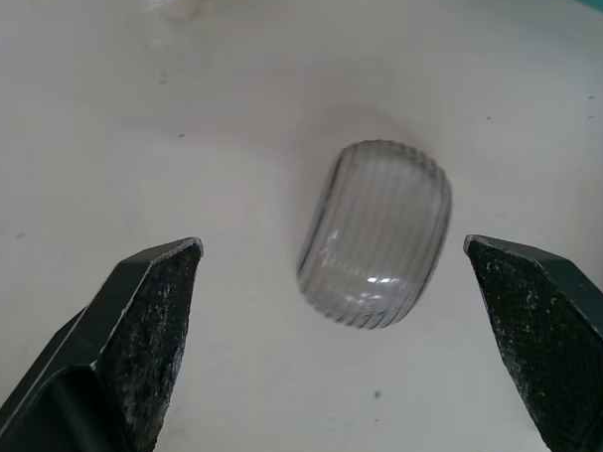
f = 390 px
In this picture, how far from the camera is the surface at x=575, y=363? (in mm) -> 63 mm
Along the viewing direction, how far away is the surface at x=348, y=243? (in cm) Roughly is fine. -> 13 cm
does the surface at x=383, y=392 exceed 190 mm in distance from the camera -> nope
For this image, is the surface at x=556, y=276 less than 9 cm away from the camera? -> yep
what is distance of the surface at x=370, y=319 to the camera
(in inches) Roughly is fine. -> 5 in
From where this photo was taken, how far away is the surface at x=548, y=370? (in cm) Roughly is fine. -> 7 cm
